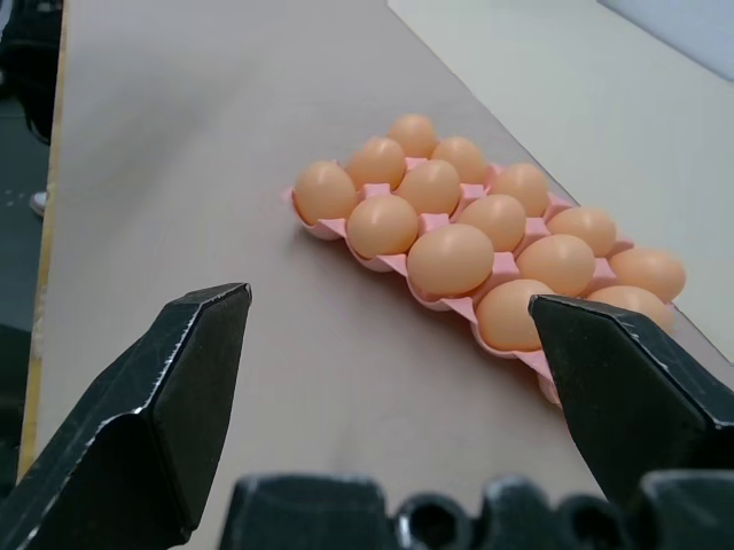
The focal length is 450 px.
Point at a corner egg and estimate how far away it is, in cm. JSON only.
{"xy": [383, 222], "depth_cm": 26.2}
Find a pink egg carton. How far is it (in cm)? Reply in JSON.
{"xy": [329, 229], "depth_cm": 27.9}
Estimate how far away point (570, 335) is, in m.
0.087
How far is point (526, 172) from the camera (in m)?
0.313
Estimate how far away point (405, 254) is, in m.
0.272
